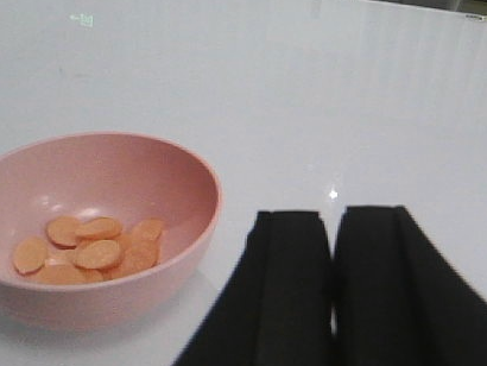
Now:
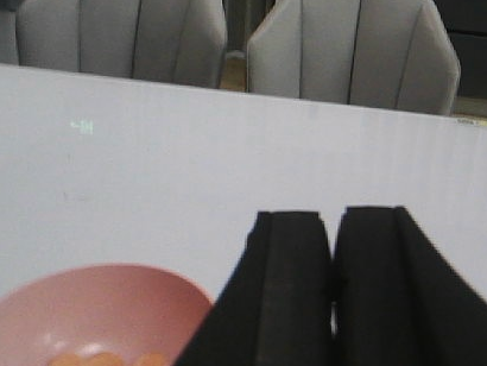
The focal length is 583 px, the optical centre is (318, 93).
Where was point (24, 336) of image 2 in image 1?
[22, 198]
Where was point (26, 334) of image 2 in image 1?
[24, 196]
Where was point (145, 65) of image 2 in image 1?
out of view
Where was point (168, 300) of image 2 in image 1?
[166, 169]
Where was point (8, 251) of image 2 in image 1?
[6, 122]
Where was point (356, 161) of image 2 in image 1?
[360, 50]
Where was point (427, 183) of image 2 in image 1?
[430, 74]
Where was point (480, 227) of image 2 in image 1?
[482, 117]
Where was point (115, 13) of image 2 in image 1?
out of view
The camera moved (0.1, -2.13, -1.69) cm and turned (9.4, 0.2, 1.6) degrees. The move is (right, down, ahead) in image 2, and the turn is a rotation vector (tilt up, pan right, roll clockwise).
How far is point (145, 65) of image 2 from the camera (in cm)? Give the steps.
Match in image 1: out of view, so can't triangulate
Estimated depth ≈ 143.8 cm
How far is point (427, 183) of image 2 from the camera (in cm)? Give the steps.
Match in image 1: (430, 74)
Lens distortion: small
Corrected for the turn = (430, 74) rotated by (-9.4, -0.2, -1.6) degrees = (430, 167)
Parallax in y = 167 - 183 = -16 px
Pixels from centre = 167 - 93 = 74 px
Depth = (focal length × move down - pixels from centre × move ahead) / parallax = (583 × (-2.13) - 74 × (-1.69)) / (-16) = (-1241.79 - (-125.06)) / (-16) = -1116.73 / (-16) = 69.8 cm
